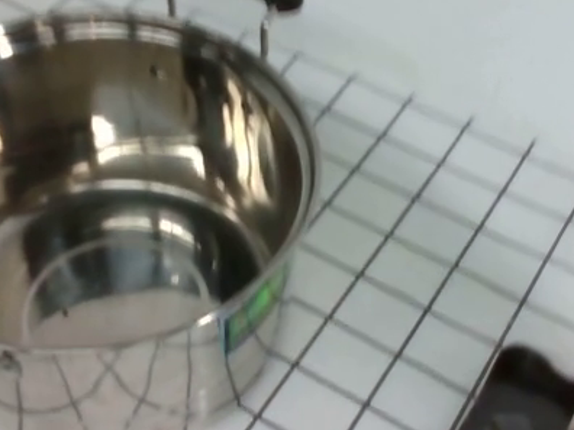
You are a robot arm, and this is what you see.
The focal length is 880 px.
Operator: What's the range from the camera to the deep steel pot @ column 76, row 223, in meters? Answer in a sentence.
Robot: The deep steel pot @ column 76, row 223 sits 0.554 m from the camera.
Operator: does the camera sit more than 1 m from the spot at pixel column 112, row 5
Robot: No.
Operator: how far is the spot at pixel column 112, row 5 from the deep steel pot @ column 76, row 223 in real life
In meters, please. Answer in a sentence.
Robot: The deep steel pot @ column 76, row 223 and the spot at pixel column 112, row 5 sit about 0.242 m from each other.
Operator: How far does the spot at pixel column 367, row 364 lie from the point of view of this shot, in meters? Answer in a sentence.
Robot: The photo places the spot at pixel column 367, row 364 at a depth of 0.525 m.
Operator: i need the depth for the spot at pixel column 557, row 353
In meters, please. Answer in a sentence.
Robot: The range from the camera to the spot at pixel column 557, row 353 is 0.537 m.
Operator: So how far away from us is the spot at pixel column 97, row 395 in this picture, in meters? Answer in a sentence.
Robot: In this image, the depth of the spot at pixel column 97, row 395 is roughly 0.403 m.
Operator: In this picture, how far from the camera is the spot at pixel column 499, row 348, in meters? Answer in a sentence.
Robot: The z-distance from the camera to the spot at pixel column 499, row 348 is 0.537 m.
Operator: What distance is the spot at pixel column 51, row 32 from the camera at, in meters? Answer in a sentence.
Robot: Measured from the camera, the spot at pixel column 51, row 32 is 0.499 m away.
